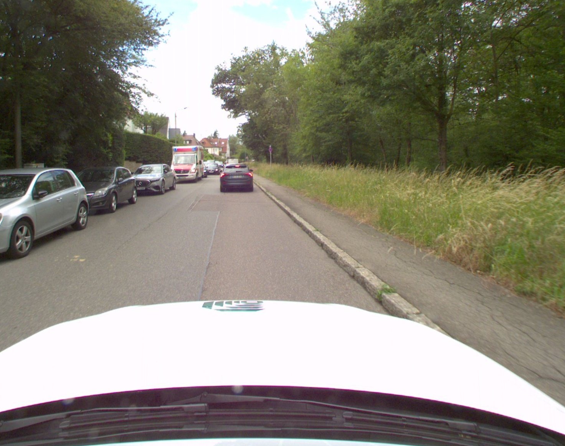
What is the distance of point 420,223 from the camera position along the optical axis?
22.7 ft

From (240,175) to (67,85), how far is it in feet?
28.6

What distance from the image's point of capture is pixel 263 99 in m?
42.8

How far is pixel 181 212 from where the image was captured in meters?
11.3

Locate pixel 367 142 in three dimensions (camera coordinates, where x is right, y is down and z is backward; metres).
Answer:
(6.18, -6.00, -28.55)

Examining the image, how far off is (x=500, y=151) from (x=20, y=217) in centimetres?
1295

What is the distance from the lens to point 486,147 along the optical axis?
1245 cm

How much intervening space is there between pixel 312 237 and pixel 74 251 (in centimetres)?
445

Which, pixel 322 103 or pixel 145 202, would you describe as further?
pixel 322 103

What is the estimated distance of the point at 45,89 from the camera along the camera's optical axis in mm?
11384

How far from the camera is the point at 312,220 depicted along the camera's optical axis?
921 centimetres

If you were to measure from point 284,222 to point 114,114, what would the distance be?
12430 mm

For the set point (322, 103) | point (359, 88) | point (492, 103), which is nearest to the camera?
point (492, 103)

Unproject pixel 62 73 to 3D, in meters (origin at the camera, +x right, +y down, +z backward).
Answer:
(-6.98, -4.63, -10.45)

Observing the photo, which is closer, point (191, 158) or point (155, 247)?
point (155, 247)

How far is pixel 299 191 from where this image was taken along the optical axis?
16749 millimetres

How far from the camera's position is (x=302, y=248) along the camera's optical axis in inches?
270

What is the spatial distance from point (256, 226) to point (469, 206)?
443 centimetres

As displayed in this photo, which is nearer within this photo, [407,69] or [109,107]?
[407,69]

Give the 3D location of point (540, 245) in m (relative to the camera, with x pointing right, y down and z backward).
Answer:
(2.86, 0.20, -4.80)

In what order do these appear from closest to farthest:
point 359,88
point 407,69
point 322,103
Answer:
1. point 407,69
2. point 359,88
3. point 322,103

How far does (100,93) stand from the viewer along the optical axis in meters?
15.3

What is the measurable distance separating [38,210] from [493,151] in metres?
12.6
